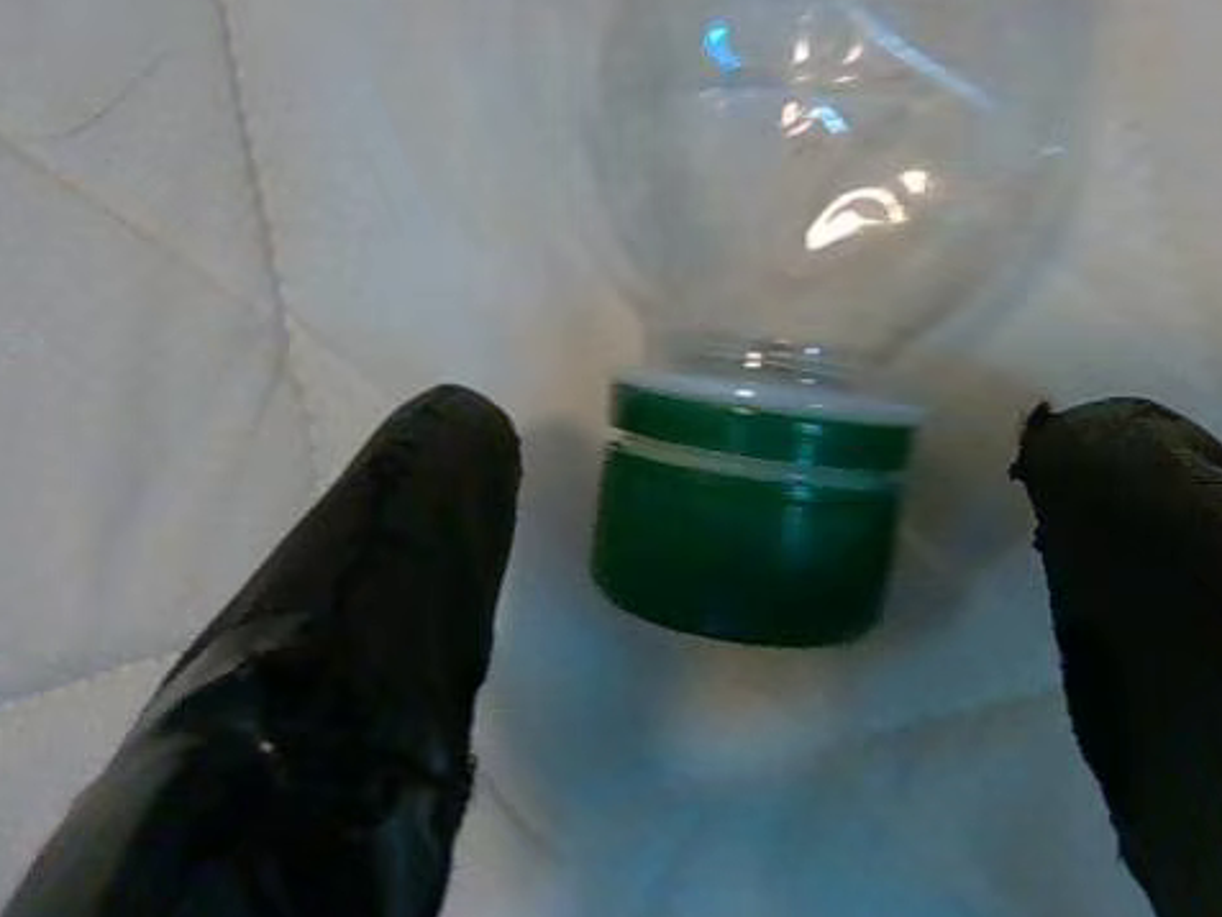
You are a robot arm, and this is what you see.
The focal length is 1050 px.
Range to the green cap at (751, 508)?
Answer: It's roughly 9.3 cm from the lens.
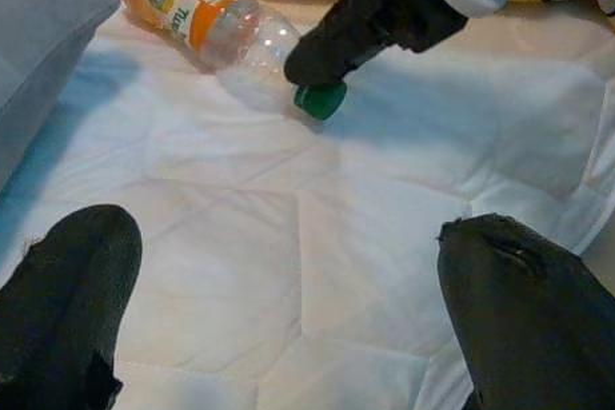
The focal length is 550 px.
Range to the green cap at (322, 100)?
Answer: It's roughly 32.0 cm from the lens.
